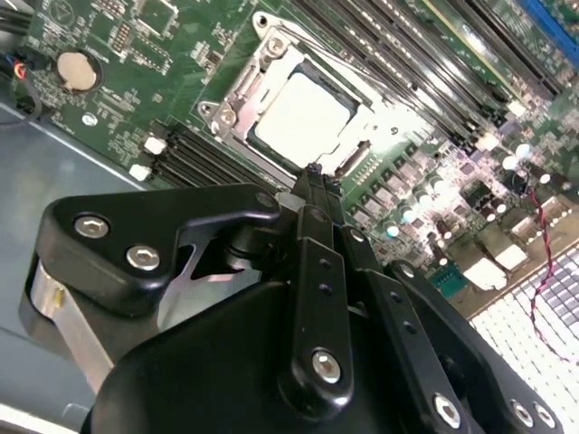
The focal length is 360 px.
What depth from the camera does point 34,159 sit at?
0.616 feet

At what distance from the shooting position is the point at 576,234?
0.205 m

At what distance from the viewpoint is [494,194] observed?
0.217m

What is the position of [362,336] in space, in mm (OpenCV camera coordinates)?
(17, 28, 83)

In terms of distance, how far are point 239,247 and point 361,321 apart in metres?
0.042

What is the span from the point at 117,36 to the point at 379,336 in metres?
0.195

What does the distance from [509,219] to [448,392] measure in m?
0.200

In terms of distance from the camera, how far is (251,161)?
0.720 feet

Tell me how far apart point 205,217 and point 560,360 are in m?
0.195

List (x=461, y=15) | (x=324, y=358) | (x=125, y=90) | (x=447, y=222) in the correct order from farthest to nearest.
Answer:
(x=447, y=222) → (x=125, y=90) → (x=461, y=15) → (x=324, y=358)

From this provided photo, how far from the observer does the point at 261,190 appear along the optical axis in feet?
0.388

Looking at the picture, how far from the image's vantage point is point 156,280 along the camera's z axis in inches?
2.75

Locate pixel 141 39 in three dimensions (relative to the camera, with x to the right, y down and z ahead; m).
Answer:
(-0.077, -0.093, 0.187)

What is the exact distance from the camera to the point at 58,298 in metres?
0.073

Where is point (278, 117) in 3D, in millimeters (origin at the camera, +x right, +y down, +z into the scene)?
(-5, -54, 198)

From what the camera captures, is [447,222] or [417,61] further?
[447,222]

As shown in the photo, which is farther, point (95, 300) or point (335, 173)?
point (335, 173)

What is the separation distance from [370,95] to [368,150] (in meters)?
0.031

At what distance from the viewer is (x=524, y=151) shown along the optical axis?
0.205m

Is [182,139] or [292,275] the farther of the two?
[182,139]

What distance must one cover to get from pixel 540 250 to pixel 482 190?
50 mm

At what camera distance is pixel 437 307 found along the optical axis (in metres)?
0.102

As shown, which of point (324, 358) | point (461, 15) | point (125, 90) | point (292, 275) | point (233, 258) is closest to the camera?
point (324, 358)
